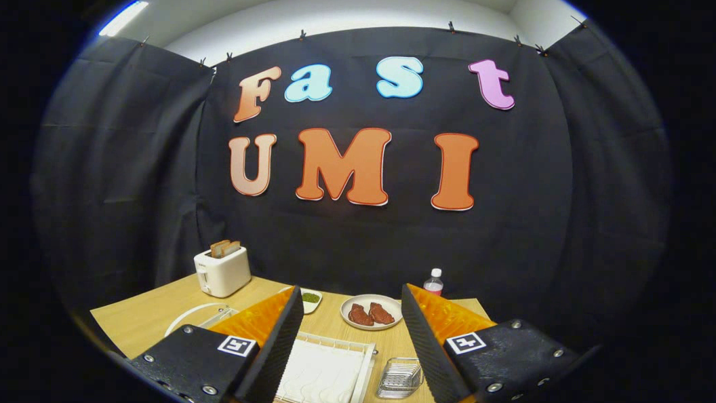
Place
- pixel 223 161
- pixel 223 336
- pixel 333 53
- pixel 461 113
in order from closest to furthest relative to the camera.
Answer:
pixel 223 336
pixel 461 113
pixel 333 53
pixel 223 161

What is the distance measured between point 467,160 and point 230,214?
39.79 inches

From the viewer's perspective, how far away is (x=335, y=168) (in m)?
0.769

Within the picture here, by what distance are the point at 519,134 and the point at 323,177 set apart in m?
0.753

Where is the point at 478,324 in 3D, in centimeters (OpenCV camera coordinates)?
(5.9, 6.9, 8.0)

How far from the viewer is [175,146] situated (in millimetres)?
802

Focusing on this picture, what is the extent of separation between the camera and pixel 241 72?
2.848 feet

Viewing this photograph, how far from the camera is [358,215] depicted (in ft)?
2.513

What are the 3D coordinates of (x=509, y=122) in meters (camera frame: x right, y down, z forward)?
(0.553, -0.323, 0.618)

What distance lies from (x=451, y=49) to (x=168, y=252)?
167.0 cm

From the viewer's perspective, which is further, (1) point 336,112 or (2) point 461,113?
(1) point 336,112

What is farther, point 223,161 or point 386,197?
point 223,161

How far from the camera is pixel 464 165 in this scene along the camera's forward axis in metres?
0.672

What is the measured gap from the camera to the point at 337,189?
0.774 metres

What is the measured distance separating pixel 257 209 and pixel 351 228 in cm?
41.6

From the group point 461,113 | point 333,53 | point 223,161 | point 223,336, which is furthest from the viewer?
point 223,161

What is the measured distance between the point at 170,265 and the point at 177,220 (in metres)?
0.273

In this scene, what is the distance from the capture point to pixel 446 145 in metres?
0.680

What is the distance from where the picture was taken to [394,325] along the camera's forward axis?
0.526 m

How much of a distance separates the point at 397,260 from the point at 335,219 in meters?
0.278

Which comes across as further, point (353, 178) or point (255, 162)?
point (255, 162)

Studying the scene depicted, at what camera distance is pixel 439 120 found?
68.0cm

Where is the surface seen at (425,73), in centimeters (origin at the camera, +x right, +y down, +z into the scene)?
(25.9, -54.7, 67.5)
